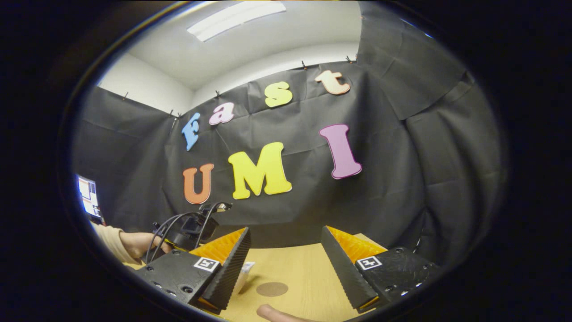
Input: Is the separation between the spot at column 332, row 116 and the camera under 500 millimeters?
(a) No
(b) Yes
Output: (a)
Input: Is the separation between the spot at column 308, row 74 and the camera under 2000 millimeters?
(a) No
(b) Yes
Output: (b)
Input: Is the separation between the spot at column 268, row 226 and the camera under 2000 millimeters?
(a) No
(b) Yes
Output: (b)
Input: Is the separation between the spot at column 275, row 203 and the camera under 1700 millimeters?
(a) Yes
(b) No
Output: (a)
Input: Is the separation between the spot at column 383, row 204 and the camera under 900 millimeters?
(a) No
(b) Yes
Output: (b)
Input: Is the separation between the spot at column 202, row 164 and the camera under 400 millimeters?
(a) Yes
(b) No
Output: (b)
